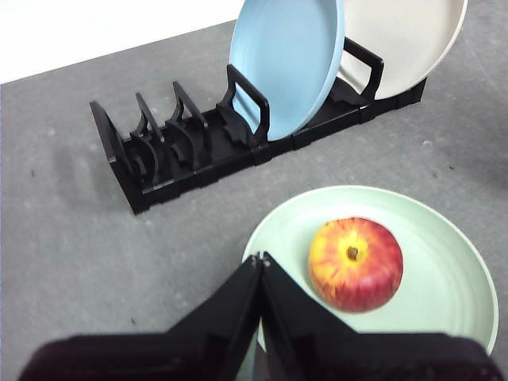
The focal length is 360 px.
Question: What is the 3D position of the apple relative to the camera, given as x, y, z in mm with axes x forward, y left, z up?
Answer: (267, -70, -48)

